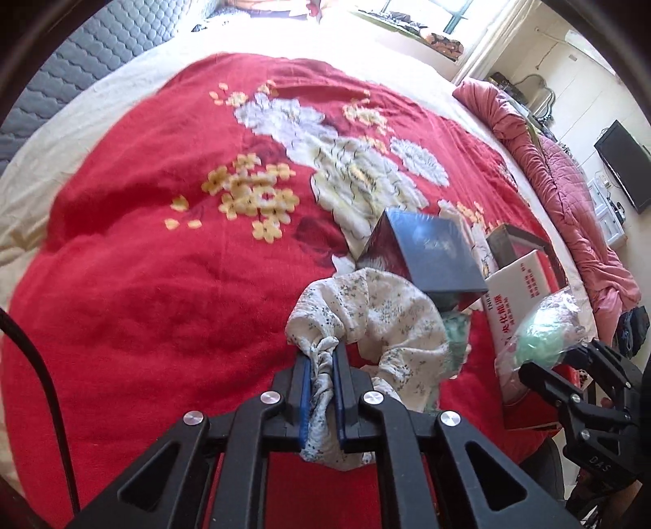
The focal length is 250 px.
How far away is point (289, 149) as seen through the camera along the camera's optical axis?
25.0cm

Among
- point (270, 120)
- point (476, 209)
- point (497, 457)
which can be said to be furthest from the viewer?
point (476, 209)

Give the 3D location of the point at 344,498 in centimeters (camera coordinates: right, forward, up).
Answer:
(1.4, 12.3, -14.5)

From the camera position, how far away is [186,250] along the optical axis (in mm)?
162

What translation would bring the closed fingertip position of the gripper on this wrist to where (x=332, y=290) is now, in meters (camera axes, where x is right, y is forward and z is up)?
(0.005, -0.008, 0.032)

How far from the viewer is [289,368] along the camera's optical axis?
9.8 centimetres

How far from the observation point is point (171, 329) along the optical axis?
5.45 inches

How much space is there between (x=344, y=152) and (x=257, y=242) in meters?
0.18

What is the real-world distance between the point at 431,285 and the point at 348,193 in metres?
0.14

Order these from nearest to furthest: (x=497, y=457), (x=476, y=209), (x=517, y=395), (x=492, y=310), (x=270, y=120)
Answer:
(x=497, y=457)
(x=517, y=395)
(x=492, y=310)
(x=270, y=120)
(x=476, y=209)

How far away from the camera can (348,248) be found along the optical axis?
22.3 cm

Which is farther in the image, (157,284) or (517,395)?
(517,395)

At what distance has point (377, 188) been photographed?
26.1 cm

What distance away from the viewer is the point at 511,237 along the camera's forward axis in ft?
1.03

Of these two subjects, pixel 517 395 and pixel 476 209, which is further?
pixel 476 209

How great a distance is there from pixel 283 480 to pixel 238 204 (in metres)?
0.21

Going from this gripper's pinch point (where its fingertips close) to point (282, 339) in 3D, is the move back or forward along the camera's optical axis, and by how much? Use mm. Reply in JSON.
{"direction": "forward", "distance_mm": 32}

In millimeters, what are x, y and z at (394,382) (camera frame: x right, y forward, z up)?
(36, 115, -49)

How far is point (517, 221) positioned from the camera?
0.38 meters

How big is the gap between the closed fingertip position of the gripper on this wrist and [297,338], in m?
0.03

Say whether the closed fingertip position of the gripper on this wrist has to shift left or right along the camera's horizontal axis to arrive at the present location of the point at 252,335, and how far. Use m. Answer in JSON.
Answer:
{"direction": "left", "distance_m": 0.046}

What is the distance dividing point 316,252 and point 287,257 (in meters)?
0.03

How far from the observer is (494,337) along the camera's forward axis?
0.22 m

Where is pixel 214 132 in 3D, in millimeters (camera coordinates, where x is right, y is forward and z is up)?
(-122, 223, 170)

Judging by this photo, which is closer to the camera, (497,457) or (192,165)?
(497,457)

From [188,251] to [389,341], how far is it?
14.8 centimetres
